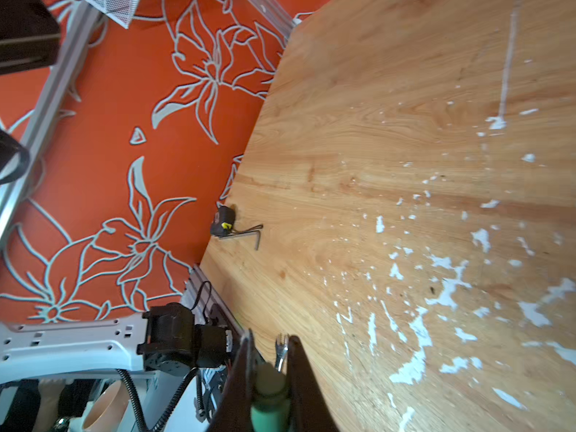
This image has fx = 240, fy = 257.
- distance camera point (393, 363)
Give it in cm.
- around 25 centimeters
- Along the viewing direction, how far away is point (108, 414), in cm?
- around 63 centimeters
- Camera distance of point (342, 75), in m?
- around 0.46 meters
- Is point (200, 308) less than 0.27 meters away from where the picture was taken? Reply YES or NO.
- NO
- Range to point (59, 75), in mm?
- around 463 millimeters
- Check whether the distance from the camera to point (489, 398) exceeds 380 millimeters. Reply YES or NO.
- NO
